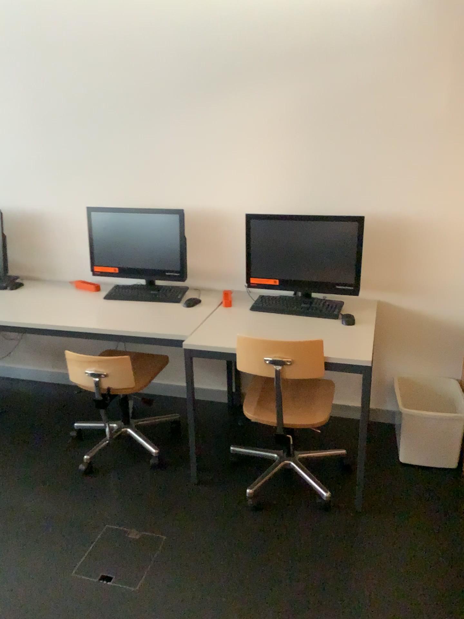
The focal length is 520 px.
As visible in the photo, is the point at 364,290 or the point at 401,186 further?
the point at 364,290

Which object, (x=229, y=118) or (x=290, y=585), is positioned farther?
(x=229, y=118)

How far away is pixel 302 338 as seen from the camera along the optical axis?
2.20m

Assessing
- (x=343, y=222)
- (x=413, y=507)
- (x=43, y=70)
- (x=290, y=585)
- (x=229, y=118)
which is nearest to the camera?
(x=290, y=585)

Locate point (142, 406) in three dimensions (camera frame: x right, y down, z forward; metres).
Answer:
(-0.53, 0.62, 3.12)

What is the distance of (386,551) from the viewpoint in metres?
2.04

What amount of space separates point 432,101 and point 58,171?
6.81 feet

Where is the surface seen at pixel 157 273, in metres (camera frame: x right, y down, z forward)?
(-0.41, -0.17, 2.91)

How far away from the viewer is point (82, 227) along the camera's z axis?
3146mm

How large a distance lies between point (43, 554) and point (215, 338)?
111cm

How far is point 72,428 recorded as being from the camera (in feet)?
9.51

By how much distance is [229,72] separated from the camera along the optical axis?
2627 mm

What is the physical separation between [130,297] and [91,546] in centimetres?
131

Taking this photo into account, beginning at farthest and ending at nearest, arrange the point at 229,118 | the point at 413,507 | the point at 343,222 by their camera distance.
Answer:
1. the point at 229,118
2. the point at 343,222
3. the point at 413,507

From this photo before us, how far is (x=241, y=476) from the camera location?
2.52 meters

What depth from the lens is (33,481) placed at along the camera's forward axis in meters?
2.51

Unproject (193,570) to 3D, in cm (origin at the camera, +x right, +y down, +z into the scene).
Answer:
(-14, 102, 198)

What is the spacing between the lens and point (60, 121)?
2959mm

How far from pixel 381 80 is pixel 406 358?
143 cm

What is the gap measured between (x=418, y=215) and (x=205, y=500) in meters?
1.71

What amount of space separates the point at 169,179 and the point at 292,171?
2.28 ft

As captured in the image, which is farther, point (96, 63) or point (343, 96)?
point (96, 63)

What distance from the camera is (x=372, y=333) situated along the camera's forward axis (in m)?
2.78
